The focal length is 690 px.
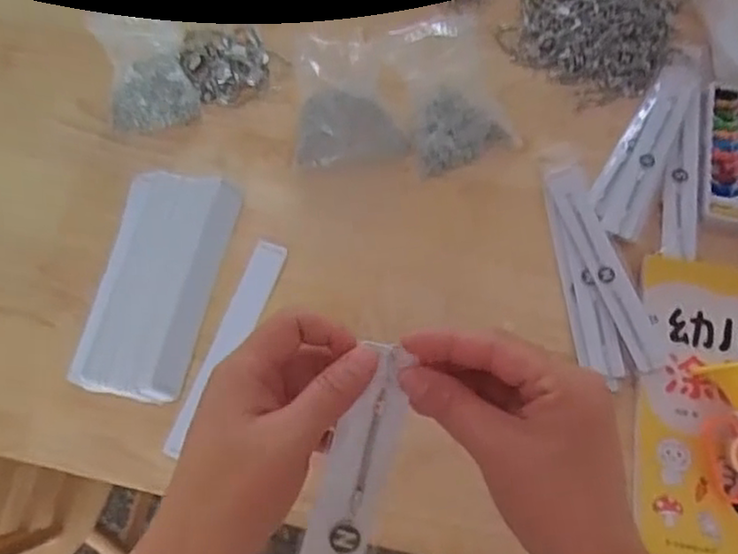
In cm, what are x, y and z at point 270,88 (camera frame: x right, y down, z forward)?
(-10.2, -19.4, 71.6)

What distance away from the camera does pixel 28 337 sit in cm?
59.7

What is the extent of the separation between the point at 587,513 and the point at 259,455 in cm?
13.5

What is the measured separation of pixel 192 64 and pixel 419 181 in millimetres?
266

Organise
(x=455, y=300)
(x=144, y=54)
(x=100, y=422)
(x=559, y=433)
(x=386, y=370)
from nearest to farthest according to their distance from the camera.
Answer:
(x=559, y=433), (x=386, y=370), (x=100, y=422), (x=455, y=300), (x=144, y=54)

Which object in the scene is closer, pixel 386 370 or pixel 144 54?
pixel 386 370

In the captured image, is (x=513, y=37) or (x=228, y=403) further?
(x=513, y=37)

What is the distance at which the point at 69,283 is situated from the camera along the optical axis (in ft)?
2.056

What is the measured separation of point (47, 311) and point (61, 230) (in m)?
0.077

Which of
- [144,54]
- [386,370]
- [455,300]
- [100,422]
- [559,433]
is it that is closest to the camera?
[559,433]

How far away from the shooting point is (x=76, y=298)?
624 mm

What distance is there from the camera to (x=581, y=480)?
0.280 meters

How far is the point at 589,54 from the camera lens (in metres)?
0.731

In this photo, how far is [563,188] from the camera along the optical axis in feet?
2.173

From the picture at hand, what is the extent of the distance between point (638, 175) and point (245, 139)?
15.16 inches

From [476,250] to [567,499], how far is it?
38.5cm

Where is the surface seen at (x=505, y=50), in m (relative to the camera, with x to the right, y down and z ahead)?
(0.145, -0.240, 0.738)

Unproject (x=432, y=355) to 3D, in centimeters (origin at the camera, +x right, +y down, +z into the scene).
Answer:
(2.8, 3.5, 31.1)

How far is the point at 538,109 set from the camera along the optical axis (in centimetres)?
70.9

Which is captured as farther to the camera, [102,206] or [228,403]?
[102,206]

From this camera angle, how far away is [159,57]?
70.4cm

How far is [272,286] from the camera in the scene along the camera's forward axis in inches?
24.83

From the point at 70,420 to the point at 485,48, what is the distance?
54.3 centimetres
